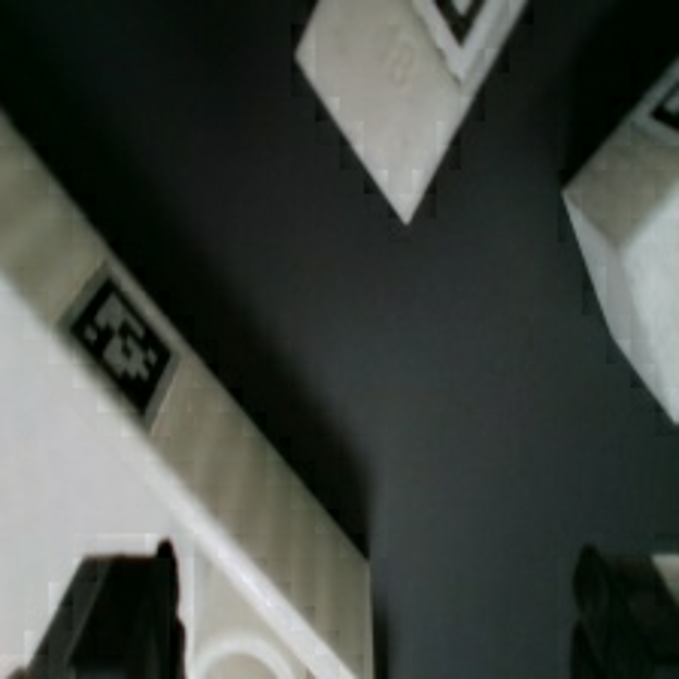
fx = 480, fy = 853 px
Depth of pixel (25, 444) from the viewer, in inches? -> Pixel (25, 444) sits about 5.7 inches away.
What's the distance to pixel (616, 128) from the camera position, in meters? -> The depth is 0.126 meters.
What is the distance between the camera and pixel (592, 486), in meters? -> Approximately 0.150 meters.
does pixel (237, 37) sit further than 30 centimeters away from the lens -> No
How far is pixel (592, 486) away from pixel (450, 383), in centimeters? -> They're about 5.0 centimeters apart.
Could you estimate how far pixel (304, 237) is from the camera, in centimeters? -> That's 13.3 centimeters.
